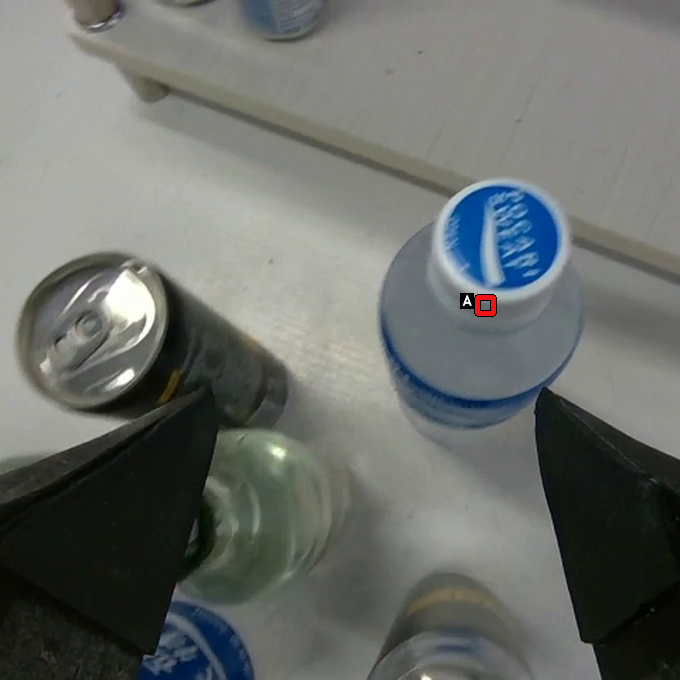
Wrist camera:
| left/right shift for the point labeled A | 2.5 cm right. |
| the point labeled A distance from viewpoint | 11.9 cm. |
